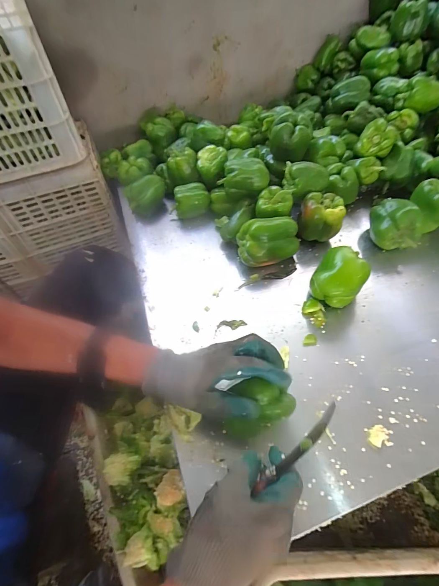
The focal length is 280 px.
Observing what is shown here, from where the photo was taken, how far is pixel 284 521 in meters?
0.267

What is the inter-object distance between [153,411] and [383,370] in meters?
0.442

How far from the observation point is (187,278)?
1.994 ft

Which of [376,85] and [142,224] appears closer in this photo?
[142,224]

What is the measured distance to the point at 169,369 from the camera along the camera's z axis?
14.54 inches

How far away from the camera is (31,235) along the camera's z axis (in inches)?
30.85

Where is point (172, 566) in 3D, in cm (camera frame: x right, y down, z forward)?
(-4.1, 24.2, 25.0)

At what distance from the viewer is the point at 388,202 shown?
61.6 centimetres

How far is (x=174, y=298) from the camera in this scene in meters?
0.577

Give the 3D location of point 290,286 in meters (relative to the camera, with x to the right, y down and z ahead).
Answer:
(0.147, -0.012, 0.579)

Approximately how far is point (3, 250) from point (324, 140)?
90.6 centimetres

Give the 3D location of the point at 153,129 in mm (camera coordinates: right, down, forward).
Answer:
(-196, -487, 838)

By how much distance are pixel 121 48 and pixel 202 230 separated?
2.357 feet

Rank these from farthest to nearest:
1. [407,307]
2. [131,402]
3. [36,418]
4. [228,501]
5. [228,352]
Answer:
[36,418] → [131,402] → [407,307] → [228,352] → [228,501]

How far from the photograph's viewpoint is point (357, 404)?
42.6 centimetres

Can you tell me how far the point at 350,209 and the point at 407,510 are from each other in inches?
28.08

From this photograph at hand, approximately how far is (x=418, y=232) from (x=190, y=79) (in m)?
0.876

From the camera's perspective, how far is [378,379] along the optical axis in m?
0.447

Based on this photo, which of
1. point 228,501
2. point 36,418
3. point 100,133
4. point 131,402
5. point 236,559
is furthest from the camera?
point 100,133

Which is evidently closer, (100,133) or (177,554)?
(177,554)

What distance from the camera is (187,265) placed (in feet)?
2.071

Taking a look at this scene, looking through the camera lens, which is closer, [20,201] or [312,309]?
[312,309]

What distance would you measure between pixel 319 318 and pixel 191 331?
0.239 m
